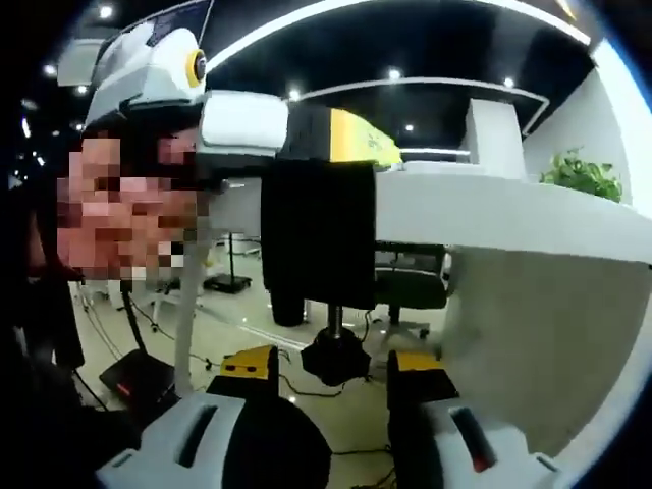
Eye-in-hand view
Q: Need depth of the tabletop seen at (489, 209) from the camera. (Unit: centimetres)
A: ~5.6 centimetres
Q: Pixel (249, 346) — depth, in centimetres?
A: ~108.4 centimetres
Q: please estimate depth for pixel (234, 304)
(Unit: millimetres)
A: ~1665 millimetres
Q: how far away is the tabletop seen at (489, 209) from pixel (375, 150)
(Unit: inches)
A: ~2.3 inches
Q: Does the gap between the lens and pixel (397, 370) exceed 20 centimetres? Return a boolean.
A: false
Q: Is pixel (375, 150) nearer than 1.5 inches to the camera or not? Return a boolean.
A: false
